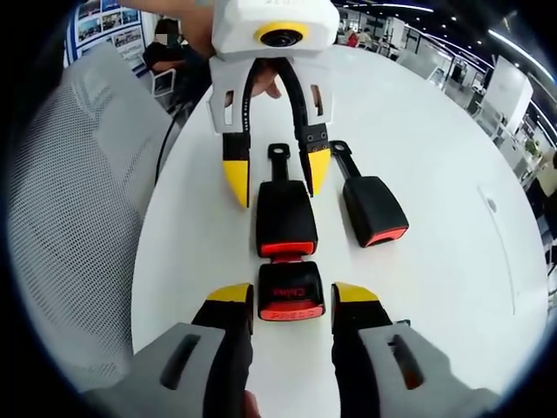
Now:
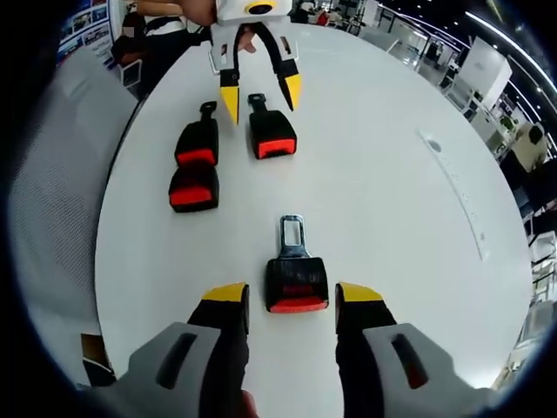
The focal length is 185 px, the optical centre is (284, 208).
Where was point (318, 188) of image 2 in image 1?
[418, 280]
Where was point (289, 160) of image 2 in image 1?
[392, 246]
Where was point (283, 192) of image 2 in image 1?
[389, 288]
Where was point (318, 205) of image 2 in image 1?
[418, 299]
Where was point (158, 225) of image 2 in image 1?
hidden
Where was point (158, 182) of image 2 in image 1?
[227, 264]
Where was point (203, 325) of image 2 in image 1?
on the gripper
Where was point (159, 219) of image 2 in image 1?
hidden
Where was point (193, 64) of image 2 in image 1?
hidden
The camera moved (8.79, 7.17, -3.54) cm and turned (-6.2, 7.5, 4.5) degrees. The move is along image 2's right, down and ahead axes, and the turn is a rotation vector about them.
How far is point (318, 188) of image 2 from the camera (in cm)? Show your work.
In image 1: (418, 280)
Lens distortion: too large to triangulate
Estimated depth ~ 20.7 cm
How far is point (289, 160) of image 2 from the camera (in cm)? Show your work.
In image 1: (392, 246)
Lens distortion: too large to triangulate
Estimated depth ~ 22.3 cm
